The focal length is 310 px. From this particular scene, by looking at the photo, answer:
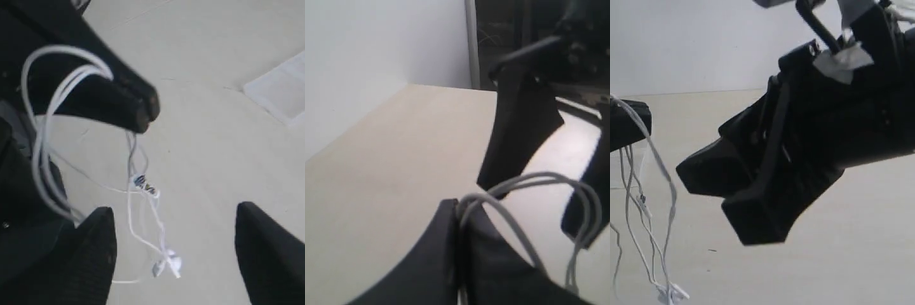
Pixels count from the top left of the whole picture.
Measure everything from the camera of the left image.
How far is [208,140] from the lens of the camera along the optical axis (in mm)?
517

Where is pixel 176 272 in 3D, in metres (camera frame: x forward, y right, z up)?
(0.408, 0.031, -0.153)

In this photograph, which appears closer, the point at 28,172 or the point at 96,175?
the point at 28,172

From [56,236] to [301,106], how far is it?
43.0cm

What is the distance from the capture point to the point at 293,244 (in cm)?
8.5

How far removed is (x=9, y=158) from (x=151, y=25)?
48.8 cm

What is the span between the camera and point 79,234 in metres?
0.10

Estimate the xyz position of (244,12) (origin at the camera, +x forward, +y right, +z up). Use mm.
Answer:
(697, 209, 320)

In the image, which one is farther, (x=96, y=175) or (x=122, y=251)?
(x=96, y=175)

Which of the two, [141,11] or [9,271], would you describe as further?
[141,11]

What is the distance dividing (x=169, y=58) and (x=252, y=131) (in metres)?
0.26

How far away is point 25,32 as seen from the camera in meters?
0.14

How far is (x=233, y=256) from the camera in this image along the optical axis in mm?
403

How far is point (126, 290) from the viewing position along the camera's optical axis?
41.2 cm

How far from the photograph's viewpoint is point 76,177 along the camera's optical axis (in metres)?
0.54

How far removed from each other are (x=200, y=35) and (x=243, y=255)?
0.65 meters

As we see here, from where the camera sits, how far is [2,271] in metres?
0.44
